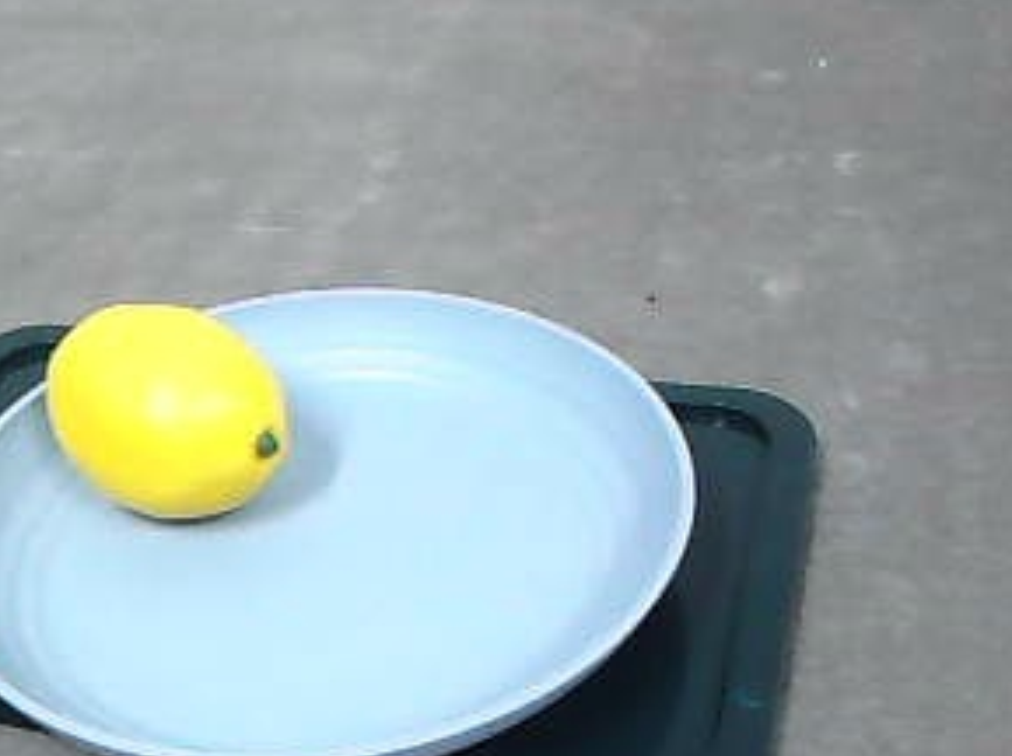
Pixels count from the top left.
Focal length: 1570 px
Question: Is the 30 millimetres finger gap wide enough to fit the lemon? Answer in JSON.
Answer: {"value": false}

Question: where is the black tray near (653,747) relative to the lemon near (162,397) in camera left/right, up/down, forward/back terms? [mm] Positive means right and up and forward. Answer in JSON.
Answer: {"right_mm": 116, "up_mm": -86, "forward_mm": -44}

Question: quick one: does the lemon move right or left to get to the light blue plate near (474,516)? Answer in JSON.
Answer: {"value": "right"}

Question: In the camera image, is the light blue plate near (474,516) up or down from the black tray near (653,747)? Answer in JSON.
Answer: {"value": "up"}

